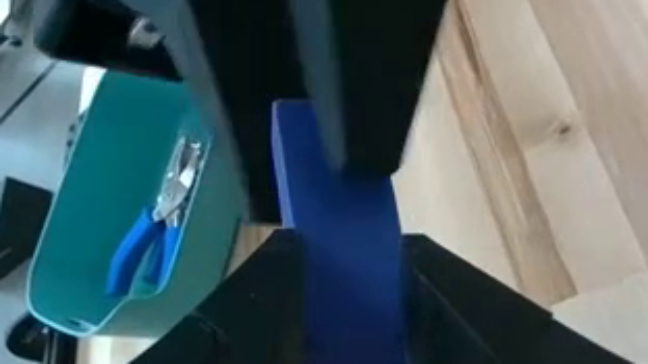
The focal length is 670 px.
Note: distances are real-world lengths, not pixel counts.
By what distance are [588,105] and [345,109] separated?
24.1cm

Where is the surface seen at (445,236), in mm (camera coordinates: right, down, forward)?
(60, 27, 345)

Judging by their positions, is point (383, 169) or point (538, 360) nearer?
point (538, 360)

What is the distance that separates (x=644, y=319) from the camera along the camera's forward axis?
269 millimetres

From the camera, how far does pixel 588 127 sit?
31.1 centimetres

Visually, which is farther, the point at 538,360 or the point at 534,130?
the point at 534,130

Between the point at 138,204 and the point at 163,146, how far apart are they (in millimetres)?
51

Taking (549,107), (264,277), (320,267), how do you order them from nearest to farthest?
1. (264,277)
2. (320,267)
3. (549,107)

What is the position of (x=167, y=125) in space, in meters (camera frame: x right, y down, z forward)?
(-0.129, -0.046, 0.542)

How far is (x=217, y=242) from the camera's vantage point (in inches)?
17.68

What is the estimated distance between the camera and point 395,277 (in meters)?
0.11

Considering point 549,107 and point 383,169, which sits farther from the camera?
point 549,107

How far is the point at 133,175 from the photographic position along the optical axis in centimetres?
53.2

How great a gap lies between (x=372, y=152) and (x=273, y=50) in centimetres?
5.0

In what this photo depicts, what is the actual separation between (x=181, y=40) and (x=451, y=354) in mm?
94

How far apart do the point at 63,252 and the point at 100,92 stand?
5.01 inches

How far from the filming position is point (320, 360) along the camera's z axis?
10.4cm

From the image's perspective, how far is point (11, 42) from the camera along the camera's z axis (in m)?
3.86

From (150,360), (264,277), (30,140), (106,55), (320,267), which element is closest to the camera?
(150,360)

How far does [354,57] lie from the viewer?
0.11m

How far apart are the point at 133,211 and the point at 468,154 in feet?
0.94

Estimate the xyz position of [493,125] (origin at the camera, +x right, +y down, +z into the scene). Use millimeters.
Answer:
(86, -29, 348)

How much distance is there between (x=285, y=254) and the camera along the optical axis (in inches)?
3.81
